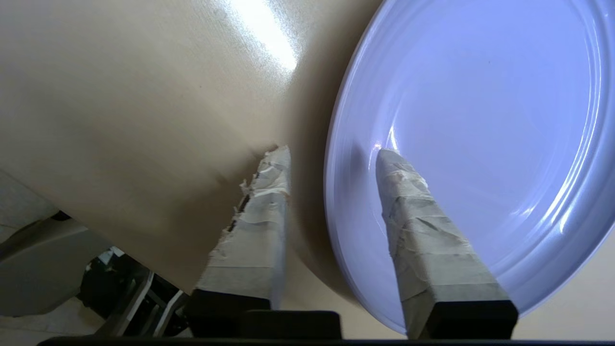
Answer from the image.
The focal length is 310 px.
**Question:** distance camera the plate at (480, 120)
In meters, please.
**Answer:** Approx. 0.165 meters

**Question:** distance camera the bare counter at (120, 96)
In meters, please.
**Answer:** Approx. 0.101 meters

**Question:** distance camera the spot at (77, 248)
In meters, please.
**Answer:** Approx. 0.727 meters

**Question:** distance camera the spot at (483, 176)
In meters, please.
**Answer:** Approx. 0.179 meters

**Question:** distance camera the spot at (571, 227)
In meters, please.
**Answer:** Approx. 0.193 meters

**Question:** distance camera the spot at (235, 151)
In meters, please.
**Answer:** Approx. 0.121 meters

